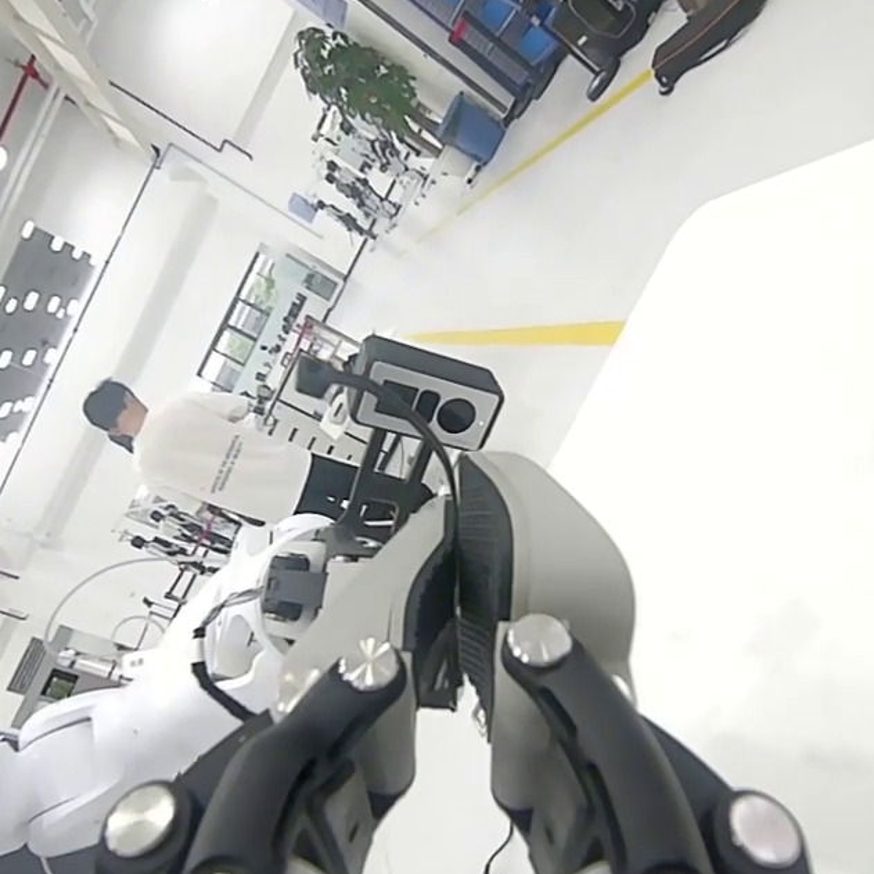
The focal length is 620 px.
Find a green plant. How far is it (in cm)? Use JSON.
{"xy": [346, 75], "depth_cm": 505.0}
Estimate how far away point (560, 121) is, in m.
3.93
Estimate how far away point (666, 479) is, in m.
0.58
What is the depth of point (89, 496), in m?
6.64
